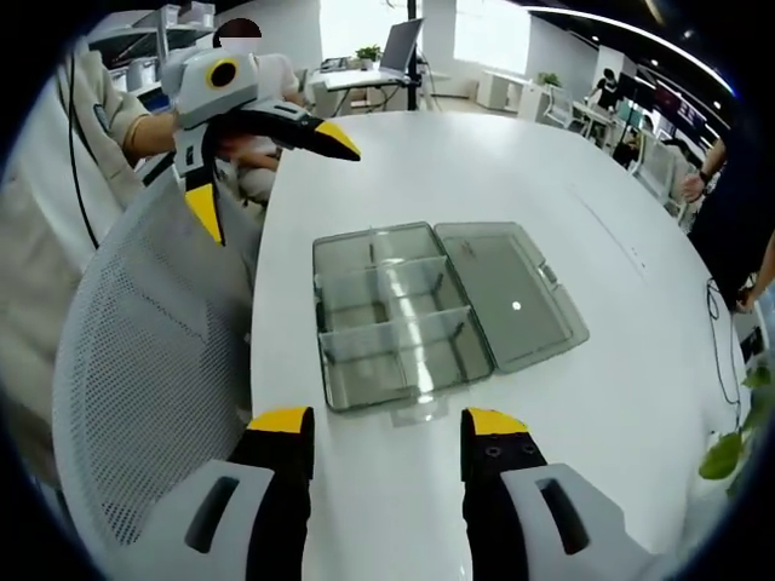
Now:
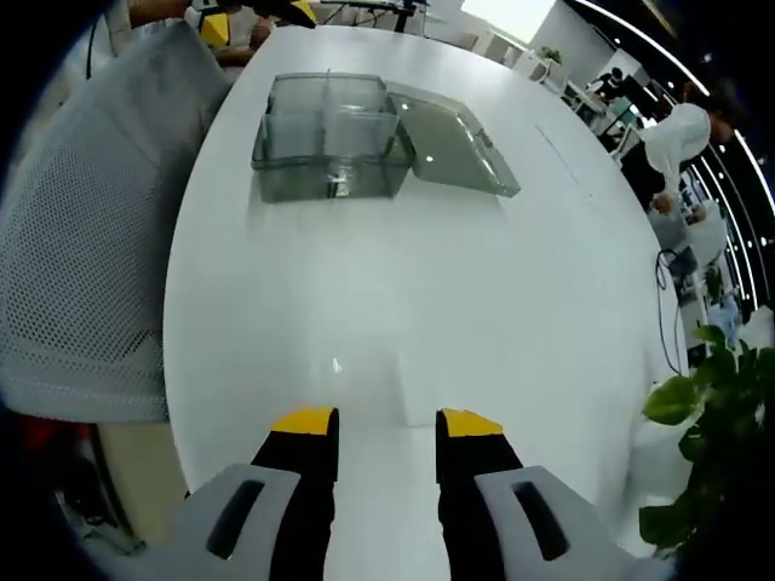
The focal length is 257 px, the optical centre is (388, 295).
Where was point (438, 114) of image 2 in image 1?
[497, 254]
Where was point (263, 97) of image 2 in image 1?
[303, 249]
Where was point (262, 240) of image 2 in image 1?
[349, 455]
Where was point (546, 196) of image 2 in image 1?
[608, 305]
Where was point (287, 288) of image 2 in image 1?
[382, 497]
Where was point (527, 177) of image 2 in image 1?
[588, 290]
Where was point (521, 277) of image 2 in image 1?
[588, 425]
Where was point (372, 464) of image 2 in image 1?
out of view
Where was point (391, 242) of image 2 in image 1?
hidden
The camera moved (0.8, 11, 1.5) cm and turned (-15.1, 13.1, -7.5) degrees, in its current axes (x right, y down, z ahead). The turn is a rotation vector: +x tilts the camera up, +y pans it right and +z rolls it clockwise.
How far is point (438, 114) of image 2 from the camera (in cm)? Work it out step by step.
In image 1: (497, 254)
Lens distortion: too large to triangulate
Depth by eye: about 23.8 cm
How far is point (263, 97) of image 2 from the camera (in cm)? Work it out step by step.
In image 1: (303, 249)
Lens distortion: too large to triangulate
Depth by eye: about 22.7 cm
